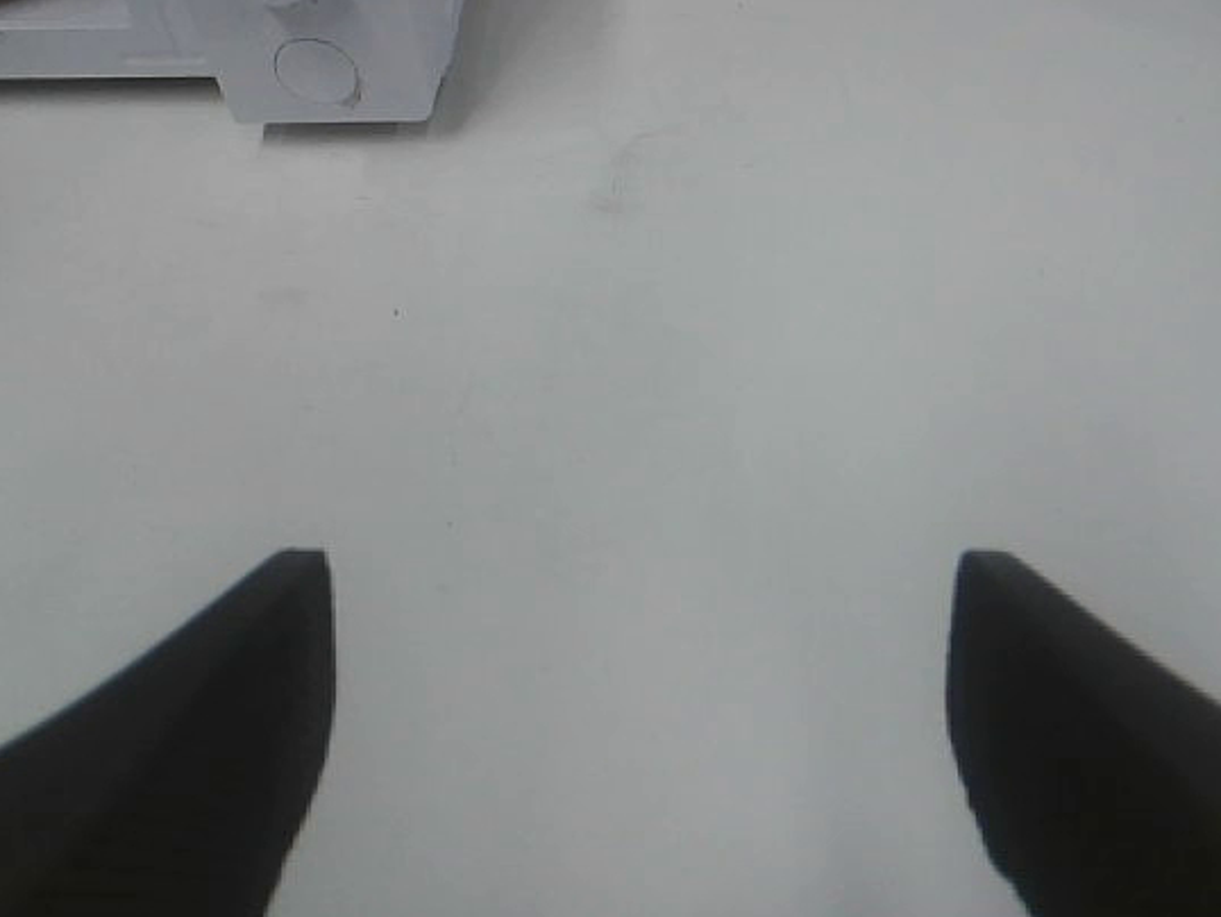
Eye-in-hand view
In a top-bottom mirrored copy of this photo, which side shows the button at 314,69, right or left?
left
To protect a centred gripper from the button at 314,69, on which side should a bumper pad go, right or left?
left
